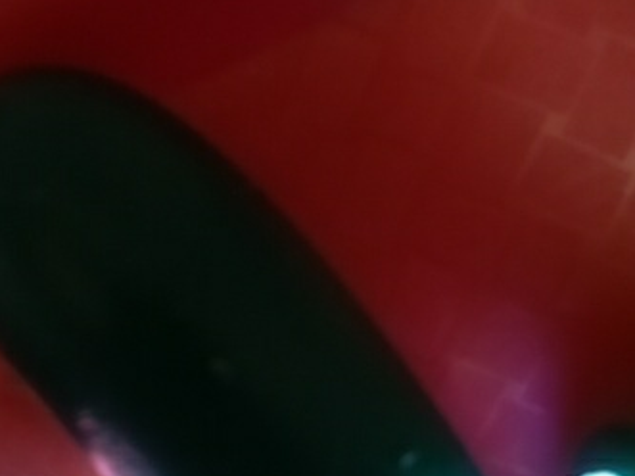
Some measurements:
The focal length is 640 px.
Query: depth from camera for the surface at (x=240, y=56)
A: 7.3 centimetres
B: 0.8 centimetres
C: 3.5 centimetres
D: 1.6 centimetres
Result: A
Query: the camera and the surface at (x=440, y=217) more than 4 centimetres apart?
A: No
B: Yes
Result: B
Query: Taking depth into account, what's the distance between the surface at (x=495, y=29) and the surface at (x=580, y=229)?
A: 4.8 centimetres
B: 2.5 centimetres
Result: B
